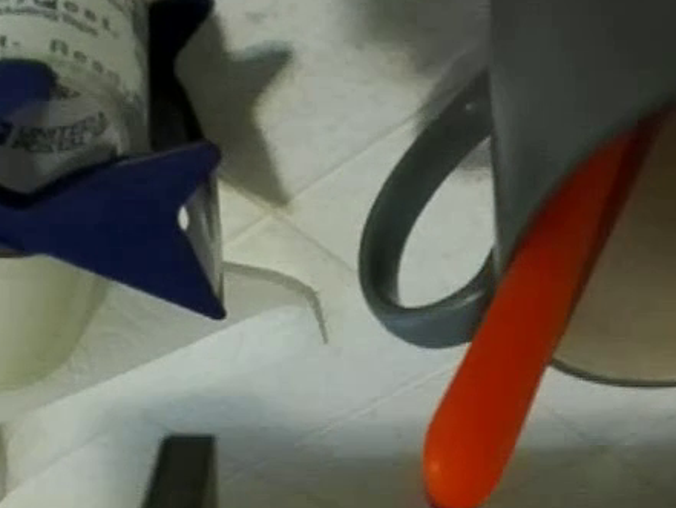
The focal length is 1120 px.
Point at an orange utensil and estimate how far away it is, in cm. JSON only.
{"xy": [495, 384], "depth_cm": 19.6}
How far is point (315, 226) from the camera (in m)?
0.346
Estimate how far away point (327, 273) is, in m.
0.366
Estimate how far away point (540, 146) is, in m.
0.206
